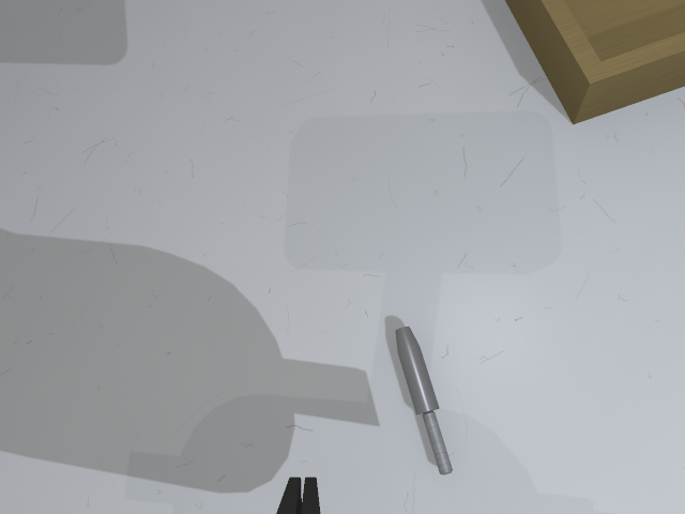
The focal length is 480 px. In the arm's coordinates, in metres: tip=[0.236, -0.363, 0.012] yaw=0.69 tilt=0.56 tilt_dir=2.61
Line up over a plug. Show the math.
Plug: pixel (422, 393)
Going straight down, the gripper lands at: (330, 479)
Gap right in the picture ≈ 0.031 m
Gap up in the picture ≈ 0.025 m
Picture right, in the arm's axes = (cos(yaw), sin(yaw)) = (cos(0.69), sin(0.69)) = (0.771, 0.637)
Picture up, in the arm's axes = (-sin(yaw), cos(yaw)) = (-0.637, 0.771)
Move = gap right × picture right + gap up × picture up = 0.031 × (0.771, 0.637) + 0.025 × (-0.637, 0.771) = (0.008, 0.039) m
Goal = tip + move = (0.236, -0.363) + (0.008, 0.039) = (0.244, -0.324) m
Length of the move = √(0.008² + 0.039²) = 0.040 m
Lined up already (within 0.02 m)? 0.040 ≥ 0.02, so no
